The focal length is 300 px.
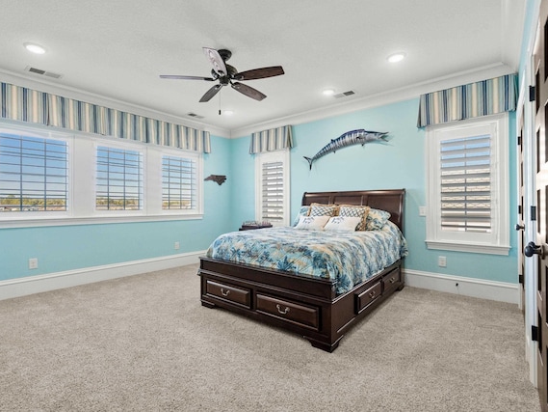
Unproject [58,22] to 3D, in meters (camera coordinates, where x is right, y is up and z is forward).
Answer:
(-1.90, 1.61, 2.54)

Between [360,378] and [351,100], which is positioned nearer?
[360,378]

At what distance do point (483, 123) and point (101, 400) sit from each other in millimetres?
4605

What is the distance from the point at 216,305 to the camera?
3195mm

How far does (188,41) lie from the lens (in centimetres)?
289

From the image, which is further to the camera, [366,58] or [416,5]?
[366,58]

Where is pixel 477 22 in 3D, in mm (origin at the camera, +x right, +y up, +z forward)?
(1815, 1639, 2742)

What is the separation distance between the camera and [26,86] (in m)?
3.58

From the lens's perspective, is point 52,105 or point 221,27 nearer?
point 221,27

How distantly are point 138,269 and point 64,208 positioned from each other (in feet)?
4.72

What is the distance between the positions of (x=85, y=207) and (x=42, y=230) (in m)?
0.58

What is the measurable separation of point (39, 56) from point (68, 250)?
243 centimetres

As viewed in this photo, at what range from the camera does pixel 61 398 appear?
5.61 ft

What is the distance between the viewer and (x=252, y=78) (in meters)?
2.90

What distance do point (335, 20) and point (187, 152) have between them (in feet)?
12.3

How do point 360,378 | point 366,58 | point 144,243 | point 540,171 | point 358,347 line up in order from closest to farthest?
1. point 540,171
2. point 360,378
3. point 358,347
4. point 366,58
5. point 144,243

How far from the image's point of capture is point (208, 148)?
583 cm

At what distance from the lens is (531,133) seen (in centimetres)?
190

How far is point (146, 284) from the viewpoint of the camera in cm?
415

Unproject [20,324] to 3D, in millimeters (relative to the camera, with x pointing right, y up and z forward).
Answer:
(-2391, -1117, 2702)

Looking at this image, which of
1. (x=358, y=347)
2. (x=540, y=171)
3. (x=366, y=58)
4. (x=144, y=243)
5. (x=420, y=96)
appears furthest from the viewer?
(x=144, y=243)

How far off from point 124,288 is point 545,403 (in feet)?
13.7

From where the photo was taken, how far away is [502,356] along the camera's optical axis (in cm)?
226
